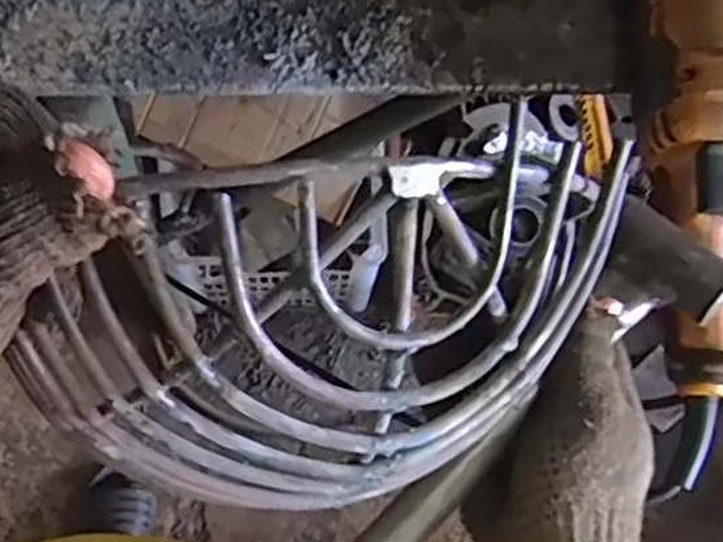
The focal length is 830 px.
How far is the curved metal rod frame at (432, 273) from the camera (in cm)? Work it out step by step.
Edges: (5, 356), (631, 178)
True span ≈ 19.8 cm
Apparent span = √((631 - 5)² + (356 - 178)²) = 651 px
Depth = focal length · true span / apparent span = 830 · 19.8 / 651 = 25.2 cm
